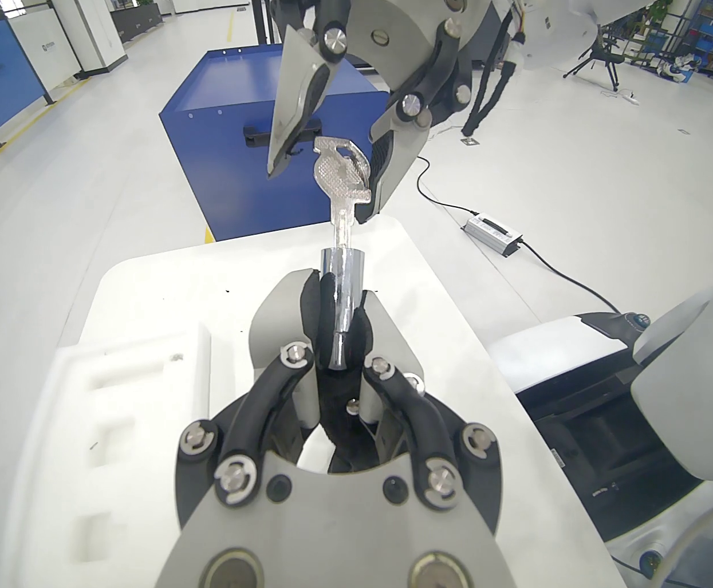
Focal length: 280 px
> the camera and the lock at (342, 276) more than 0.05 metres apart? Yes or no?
yes
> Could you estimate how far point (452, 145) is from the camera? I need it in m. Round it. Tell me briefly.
Somewhere near 2.3 metres.
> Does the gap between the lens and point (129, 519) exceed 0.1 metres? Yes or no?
yes
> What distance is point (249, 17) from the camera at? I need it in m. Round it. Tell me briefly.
It's roughly 4.9 metres from the lens.
